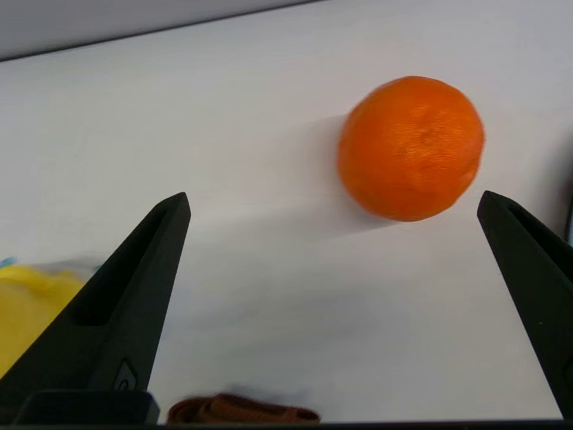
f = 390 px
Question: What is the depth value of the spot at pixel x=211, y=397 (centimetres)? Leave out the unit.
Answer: 23.6

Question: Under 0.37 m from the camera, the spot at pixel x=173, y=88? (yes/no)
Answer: yes

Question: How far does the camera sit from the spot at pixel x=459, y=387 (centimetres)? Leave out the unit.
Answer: 23.6

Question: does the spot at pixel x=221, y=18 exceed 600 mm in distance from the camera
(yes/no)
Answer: no

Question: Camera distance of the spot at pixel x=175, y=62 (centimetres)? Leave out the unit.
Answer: 24.5

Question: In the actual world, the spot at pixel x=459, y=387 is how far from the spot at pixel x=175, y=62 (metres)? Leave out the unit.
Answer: 0.272

